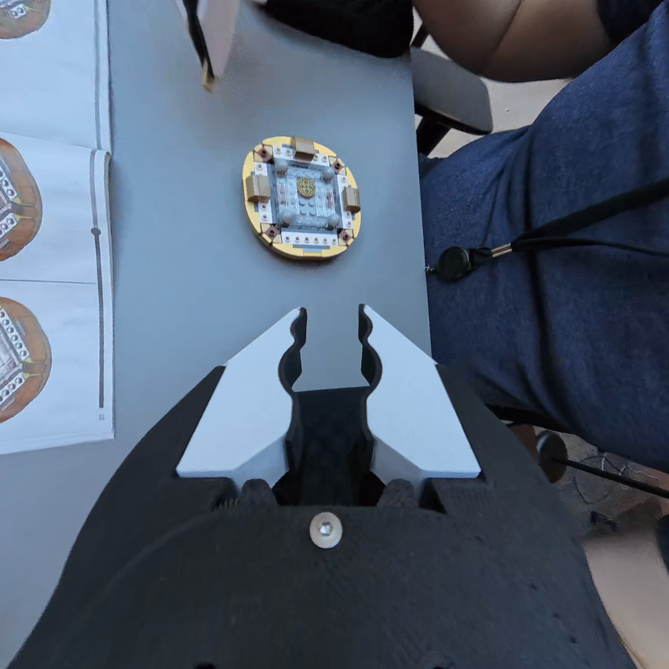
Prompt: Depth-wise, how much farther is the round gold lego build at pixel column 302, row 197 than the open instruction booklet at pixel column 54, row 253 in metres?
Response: ~0.057m

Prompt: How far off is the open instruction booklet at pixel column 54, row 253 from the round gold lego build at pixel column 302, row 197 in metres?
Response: ~0.169m

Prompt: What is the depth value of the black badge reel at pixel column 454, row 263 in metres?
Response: ~0.270m

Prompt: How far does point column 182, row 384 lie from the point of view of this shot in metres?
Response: ~0.200m

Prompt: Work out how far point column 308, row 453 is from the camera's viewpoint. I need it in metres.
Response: ~0.213m

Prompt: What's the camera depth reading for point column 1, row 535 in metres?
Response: ~0.159m

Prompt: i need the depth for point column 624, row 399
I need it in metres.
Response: ~0.209m

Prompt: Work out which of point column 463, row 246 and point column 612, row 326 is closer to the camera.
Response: Point column 612, row 326

